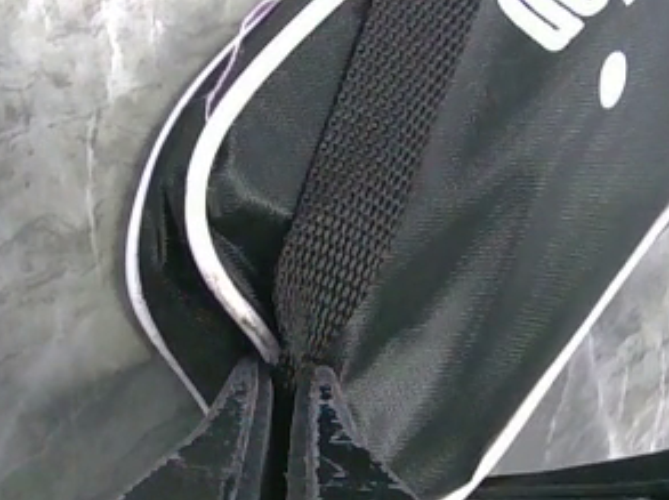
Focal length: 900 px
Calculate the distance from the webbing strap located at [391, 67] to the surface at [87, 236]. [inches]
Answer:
About 2.4 inches, straight-line.
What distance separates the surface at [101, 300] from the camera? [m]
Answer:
It's 0.149 metres away.
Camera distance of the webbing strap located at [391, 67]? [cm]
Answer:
About 16.3 centimetres from the camera.
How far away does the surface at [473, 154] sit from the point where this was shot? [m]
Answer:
It's 0.174 metres away.
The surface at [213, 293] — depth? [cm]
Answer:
14.7 centimetres, roughly.
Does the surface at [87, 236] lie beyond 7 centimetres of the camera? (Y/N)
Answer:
Y
